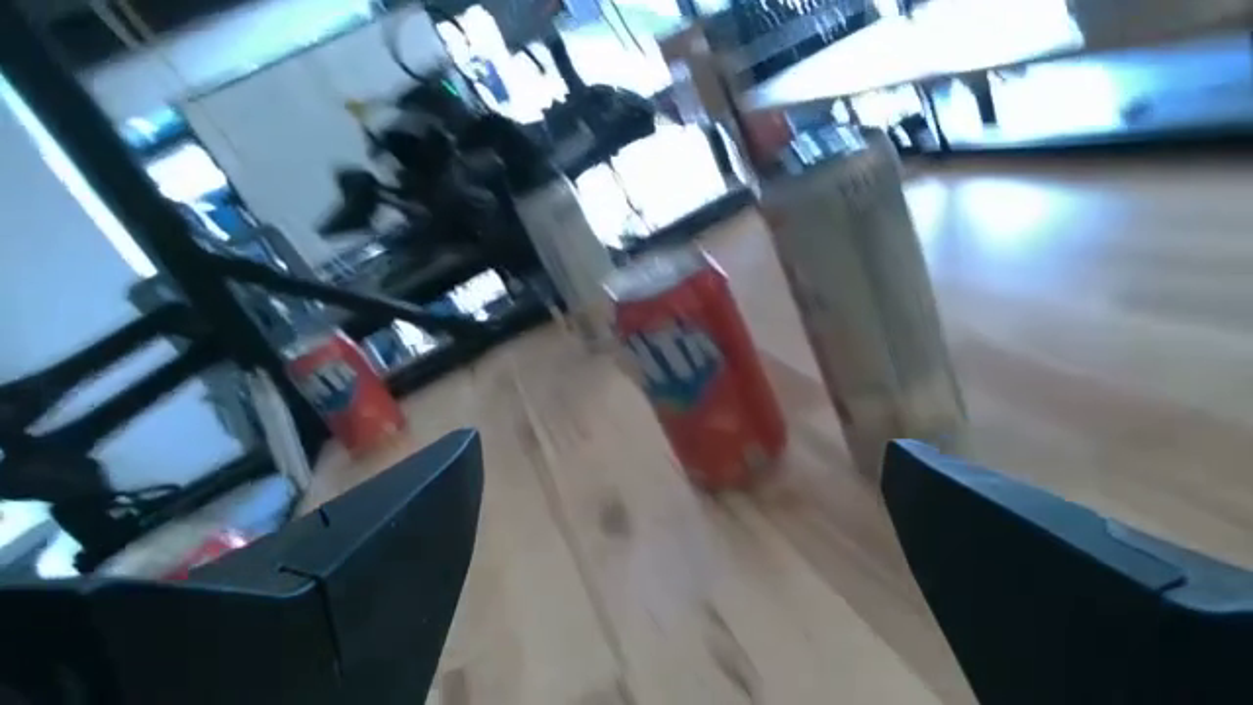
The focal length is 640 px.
Q: Please work out how wide the red can seen at (345, 390) is.
A: It's about 66 mm across.
Q: What is the longest dimension of the red can seen at (345, 390)?
A: 123 mm.
